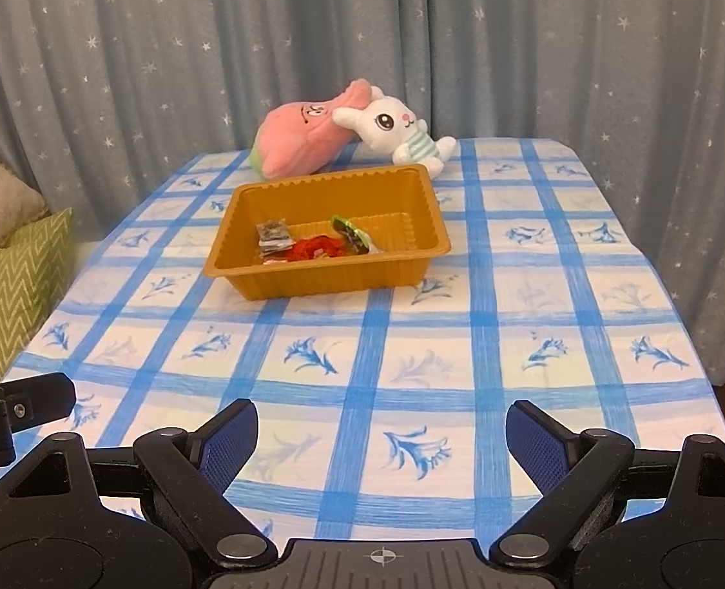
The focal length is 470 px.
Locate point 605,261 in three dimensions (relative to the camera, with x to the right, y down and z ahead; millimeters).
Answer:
(304, -41, 550)

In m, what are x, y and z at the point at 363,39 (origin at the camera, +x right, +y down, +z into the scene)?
(-0.001, -0.484, 0.828)

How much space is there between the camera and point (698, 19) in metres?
0.733

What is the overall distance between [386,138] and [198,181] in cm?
40.1

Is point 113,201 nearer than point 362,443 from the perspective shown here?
No

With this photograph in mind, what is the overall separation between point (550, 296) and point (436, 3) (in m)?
0.647

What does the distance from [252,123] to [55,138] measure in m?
0.612

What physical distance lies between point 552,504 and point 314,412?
376mm

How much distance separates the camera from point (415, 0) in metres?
0.792

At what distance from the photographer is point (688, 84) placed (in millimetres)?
829

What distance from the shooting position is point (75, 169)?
1161mm

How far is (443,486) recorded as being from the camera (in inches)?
13.81

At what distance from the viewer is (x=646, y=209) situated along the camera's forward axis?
100.7cm

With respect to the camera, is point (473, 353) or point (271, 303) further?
point (271, 303)

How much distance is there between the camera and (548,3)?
0.781m

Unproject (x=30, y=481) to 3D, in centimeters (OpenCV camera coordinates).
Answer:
(-6.0, 3.4, 6.7)

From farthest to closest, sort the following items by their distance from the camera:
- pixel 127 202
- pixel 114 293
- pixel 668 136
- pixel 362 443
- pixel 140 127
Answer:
pixel 127 202
pixel 140 127
pixel 668 136
pixel 114 293
pixel 362 443

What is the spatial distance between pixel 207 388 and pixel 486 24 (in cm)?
77.1

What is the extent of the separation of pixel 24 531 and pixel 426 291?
51.5 centimetres

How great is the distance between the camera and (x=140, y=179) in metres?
1.135

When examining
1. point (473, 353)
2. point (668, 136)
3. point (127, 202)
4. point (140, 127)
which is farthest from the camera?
point (127, 202)

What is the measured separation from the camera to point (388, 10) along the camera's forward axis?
0.789m
